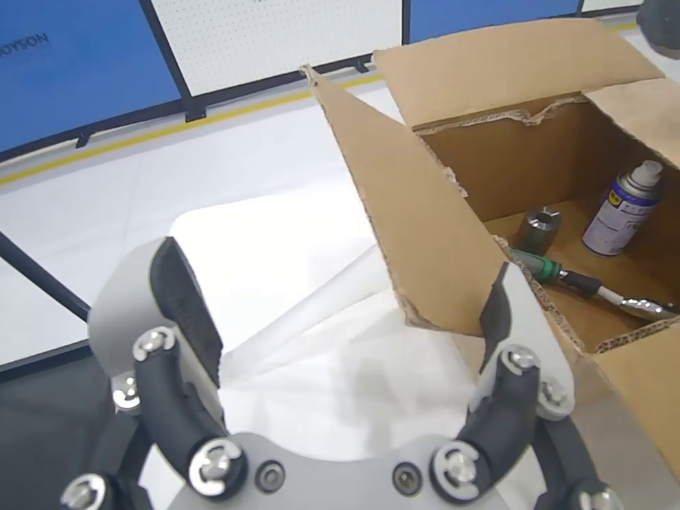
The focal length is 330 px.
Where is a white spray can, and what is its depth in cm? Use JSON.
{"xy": [622, 209], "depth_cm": 31.8}
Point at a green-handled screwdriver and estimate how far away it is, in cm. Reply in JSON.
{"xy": [576, 283], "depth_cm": 32.3}
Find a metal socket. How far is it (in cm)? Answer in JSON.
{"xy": [542, 226], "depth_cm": 32.3}
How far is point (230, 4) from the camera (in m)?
1.776
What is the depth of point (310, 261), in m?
0.424
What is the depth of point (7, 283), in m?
1.271
